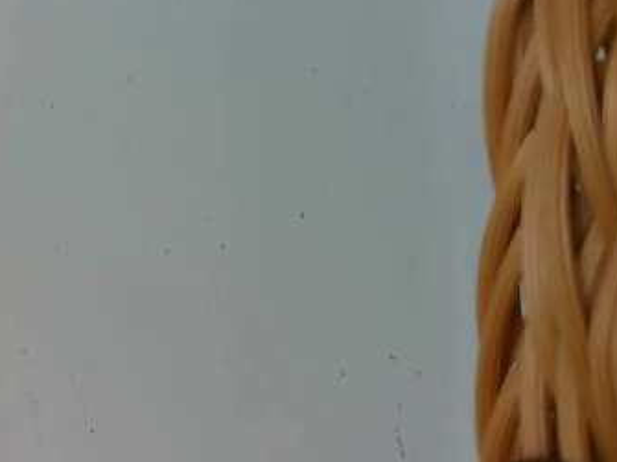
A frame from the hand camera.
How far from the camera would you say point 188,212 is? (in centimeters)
about 29.1 centimetres
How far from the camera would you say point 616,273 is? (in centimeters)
about 10.2 centimetres
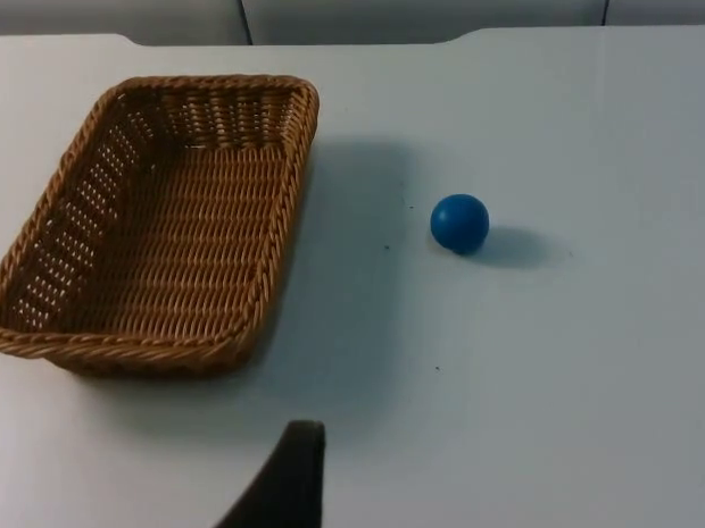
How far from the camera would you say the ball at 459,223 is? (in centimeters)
about 49.7 centimetres
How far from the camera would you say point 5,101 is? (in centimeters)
about 72.9 centimetres
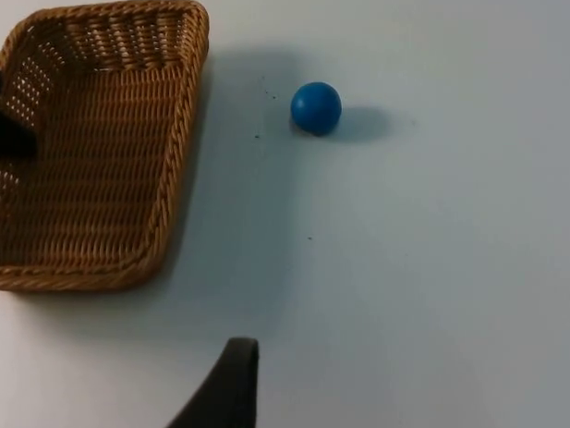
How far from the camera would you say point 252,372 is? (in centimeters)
about 10.1 centimetres
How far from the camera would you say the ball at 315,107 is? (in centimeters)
about 47.0 centimetres
